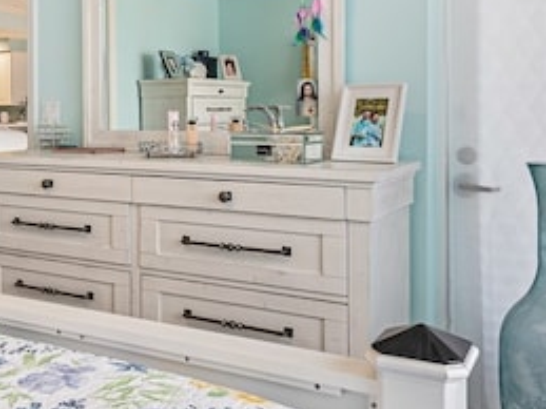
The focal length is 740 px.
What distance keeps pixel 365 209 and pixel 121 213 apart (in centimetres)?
85

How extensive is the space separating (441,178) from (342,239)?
66 cm

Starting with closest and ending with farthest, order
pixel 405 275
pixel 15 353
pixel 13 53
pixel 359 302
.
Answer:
pixel 15 353
pixel 359 302
pixel 405 275
pixel 13 53

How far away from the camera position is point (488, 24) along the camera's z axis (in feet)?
8.59

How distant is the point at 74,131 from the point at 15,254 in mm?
764

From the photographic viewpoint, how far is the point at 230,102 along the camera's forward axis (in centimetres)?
285

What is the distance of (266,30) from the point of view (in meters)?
2.76

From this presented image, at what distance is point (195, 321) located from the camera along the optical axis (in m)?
2.36

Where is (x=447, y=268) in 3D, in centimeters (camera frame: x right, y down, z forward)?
(60, 23, 270)

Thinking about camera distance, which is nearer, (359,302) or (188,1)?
(359,302)

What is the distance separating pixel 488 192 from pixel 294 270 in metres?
0.84

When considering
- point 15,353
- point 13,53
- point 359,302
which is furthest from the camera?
point 13,53

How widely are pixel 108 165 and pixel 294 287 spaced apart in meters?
0.78

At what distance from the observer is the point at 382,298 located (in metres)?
2.27

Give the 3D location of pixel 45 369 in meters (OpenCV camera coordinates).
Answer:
(-0.35, 0.25, 1.09)

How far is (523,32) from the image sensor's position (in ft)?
8.43

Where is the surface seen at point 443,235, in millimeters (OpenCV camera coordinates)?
(586, 106, 2680)

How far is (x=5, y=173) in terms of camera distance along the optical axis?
2688 mm

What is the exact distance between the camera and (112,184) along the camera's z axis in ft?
8.12

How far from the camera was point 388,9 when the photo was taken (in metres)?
2.63

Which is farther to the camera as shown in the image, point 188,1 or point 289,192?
point 188,1

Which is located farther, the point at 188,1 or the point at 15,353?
the point at 188,1

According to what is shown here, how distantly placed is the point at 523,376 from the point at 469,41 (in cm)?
114
